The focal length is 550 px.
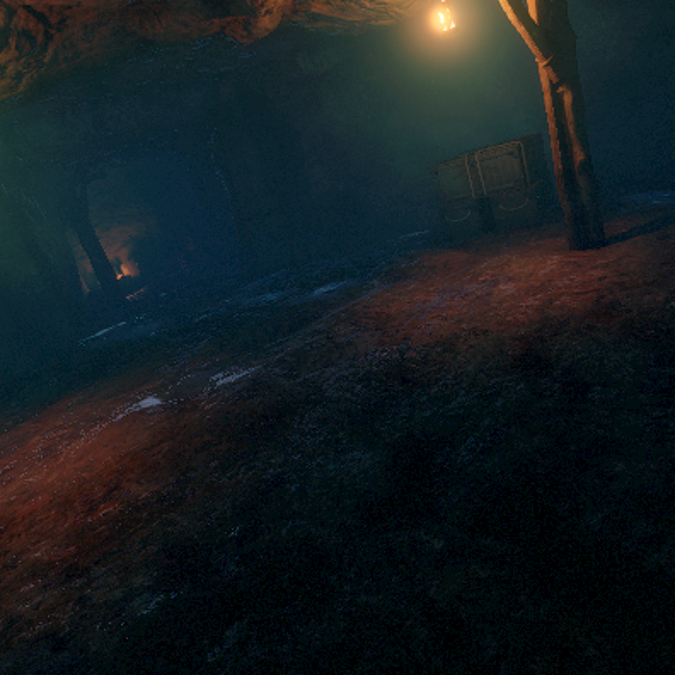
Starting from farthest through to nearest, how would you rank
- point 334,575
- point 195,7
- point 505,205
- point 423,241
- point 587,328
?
point 423,241 > point 505,205 > point 195,7 > point 587,328 > point 334,575

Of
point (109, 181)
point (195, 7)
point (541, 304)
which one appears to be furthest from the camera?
point (109, 181)

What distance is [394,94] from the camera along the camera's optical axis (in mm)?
15182

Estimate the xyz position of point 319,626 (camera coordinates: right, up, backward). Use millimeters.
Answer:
(-78, -1595, -3043)

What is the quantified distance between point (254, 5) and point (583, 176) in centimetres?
531

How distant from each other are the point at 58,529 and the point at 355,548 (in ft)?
10.4

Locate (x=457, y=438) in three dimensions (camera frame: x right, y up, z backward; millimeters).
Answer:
(1006, -829, -4380)

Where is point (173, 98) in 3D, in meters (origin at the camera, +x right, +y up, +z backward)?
(-4.01, 6.00, -14.17)

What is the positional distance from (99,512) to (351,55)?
12.4m

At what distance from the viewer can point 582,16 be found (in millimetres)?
11835

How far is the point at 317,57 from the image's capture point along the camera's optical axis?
43.8ft

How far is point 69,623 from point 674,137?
13796mm

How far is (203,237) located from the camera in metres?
23.0

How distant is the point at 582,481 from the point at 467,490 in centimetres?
77

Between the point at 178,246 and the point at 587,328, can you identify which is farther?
the point at 178,246

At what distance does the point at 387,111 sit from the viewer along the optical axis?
50.8 feet

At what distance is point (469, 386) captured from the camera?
522 cm

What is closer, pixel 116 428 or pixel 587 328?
pixel 587 328

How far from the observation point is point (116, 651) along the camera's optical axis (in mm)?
3363

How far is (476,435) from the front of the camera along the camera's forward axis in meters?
4.28

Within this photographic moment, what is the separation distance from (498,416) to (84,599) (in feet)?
10.8

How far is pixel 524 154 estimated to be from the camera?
1081 cm
